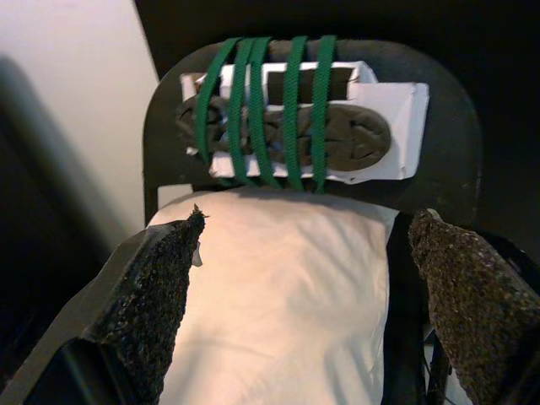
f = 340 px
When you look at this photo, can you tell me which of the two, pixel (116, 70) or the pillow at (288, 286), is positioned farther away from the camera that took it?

Pixel (116, 70).

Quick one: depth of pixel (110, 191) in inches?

32.6 inches.

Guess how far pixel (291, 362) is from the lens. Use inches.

11.3 inches.

